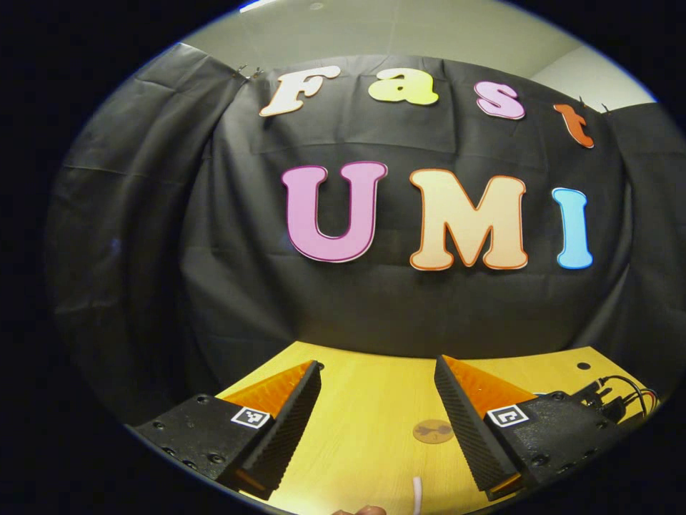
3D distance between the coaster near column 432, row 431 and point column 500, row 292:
45 centimeters.
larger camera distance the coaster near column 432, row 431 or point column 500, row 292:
Point column 500, row 292.
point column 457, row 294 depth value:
55 centimeters.
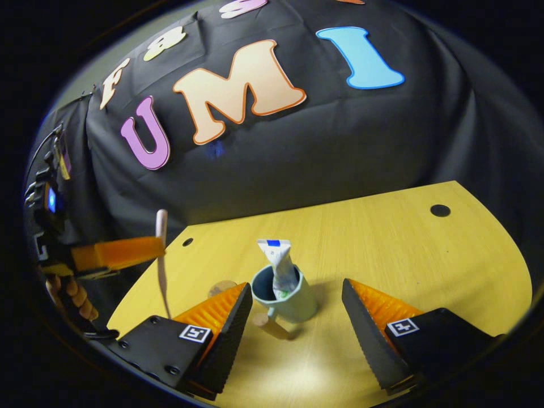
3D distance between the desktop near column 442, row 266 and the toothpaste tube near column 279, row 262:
27 centimeters.
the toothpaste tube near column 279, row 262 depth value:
19 centimeters.
